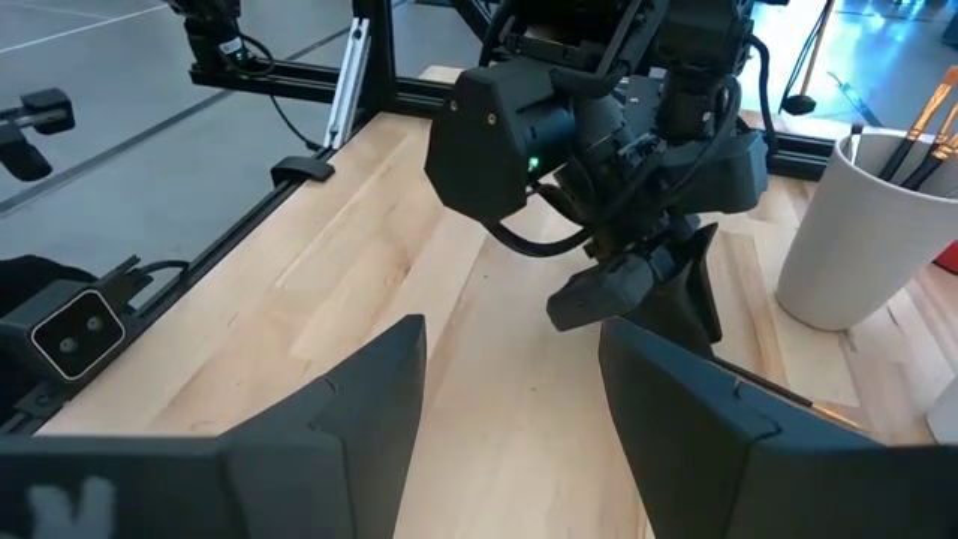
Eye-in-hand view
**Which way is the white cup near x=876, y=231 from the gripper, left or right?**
right

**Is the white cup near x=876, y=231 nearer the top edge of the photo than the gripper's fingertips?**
yes

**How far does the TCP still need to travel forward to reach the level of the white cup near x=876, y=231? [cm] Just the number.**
18.6

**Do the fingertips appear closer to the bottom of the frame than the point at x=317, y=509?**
no

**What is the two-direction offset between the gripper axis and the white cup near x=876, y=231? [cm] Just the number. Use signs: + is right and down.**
[23.3, 2.3]

